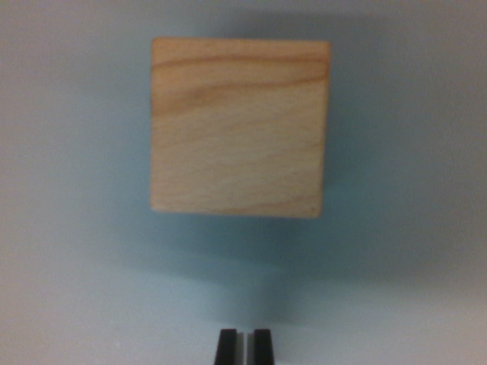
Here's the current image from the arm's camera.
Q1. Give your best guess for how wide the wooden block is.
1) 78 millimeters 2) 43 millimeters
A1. 2

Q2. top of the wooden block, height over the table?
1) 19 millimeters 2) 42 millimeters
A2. 2

